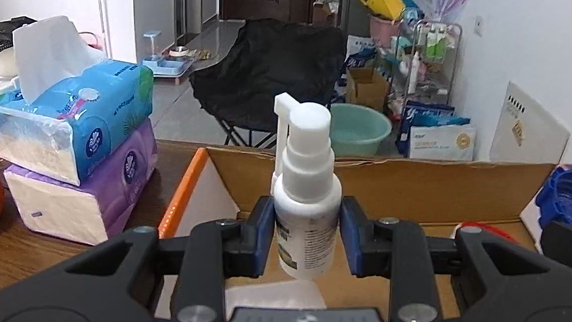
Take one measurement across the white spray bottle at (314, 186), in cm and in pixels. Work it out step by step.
Actual size ≈ 2.5 cm
Endpoints: (272, 186), (341, 186)
Size in pixels = 341 - 272 = 69 px
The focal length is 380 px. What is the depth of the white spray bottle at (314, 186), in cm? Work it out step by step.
Distance from the camera = focal length * actual size / size in pixels = 380 * 2.5 / 69 = 13.8 cm
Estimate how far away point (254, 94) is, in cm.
152.4
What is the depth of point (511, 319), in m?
0.05
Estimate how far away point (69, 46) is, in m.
0.29
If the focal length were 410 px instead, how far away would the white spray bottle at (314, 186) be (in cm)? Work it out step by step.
Distance from the camera = focal length * actual size / size in pixels = 410 * 2.5 / 69 = 14.9 cm
